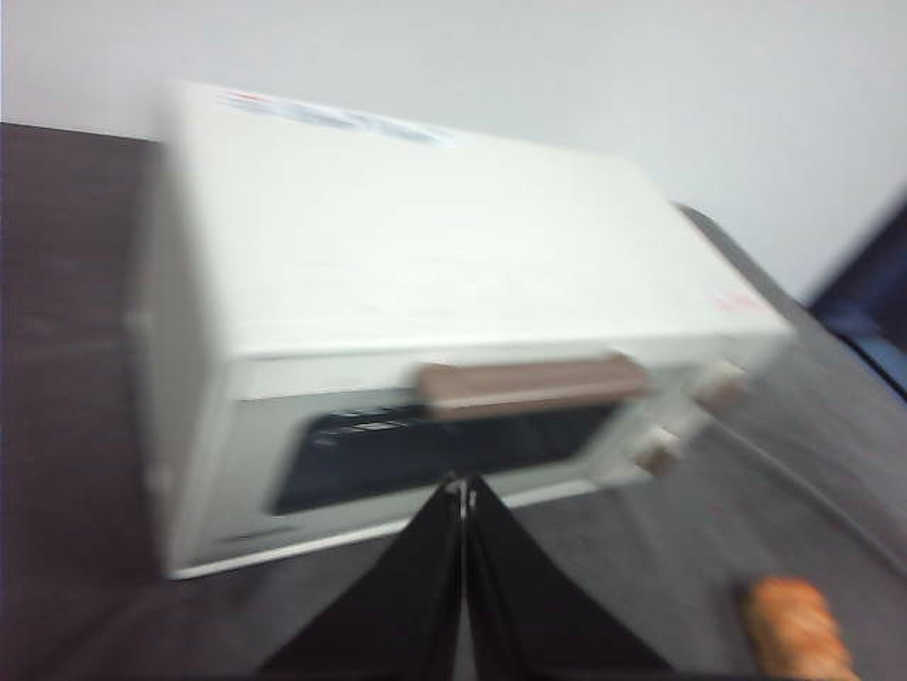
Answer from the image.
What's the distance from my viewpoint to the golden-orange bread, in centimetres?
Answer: Around 47.2 centimeters.
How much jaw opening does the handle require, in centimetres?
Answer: Something like 2.4 centimeters.
